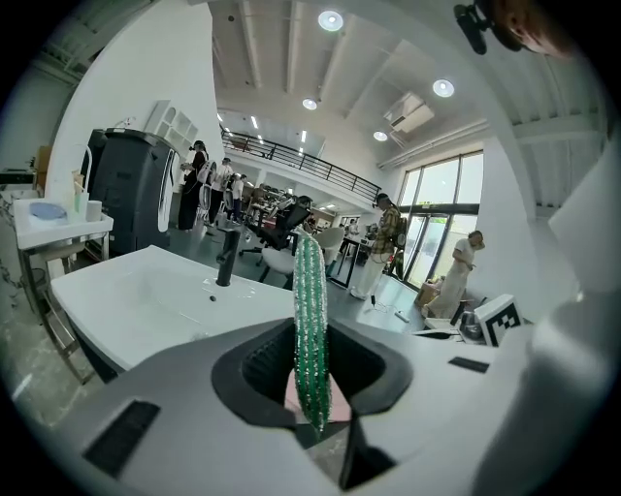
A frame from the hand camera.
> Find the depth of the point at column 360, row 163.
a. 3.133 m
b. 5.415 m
b
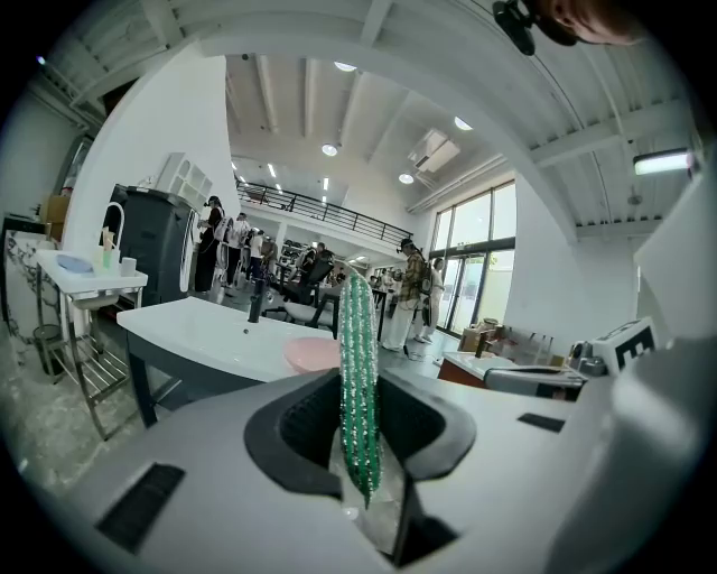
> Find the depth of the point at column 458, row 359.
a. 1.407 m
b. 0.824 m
b
